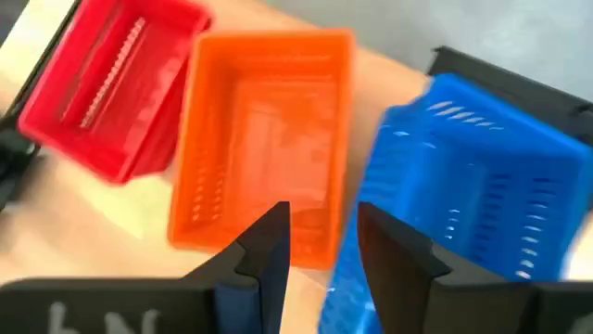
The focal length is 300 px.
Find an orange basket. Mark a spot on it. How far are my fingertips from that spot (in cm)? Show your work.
Where the fingertips would meet: pixel (323, 216), depth ≈ 10.9 cm
Orange basket: pixel (264, 143), depth ≈ 25.0 cm
Ahead = object depth - fingertip depth = 25.0 - 10.9 = 14.1 cm
Right of the fingertips ≈ -3.6 cm
Down from the fingertips ≈ -3.8 cm
Distance = √(ahead² + right² + down²) = √(14.1² + (-3.6)² + (-3.8)²) = 15.0 cm
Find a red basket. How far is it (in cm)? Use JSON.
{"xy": [102, 111], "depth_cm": 28.8}
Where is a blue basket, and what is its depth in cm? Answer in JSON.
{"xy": [480, 175], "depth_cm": 22.3}
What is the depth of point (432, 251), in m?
0.07
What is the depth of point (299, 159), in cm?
24.4
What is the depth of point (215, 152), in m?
0.23
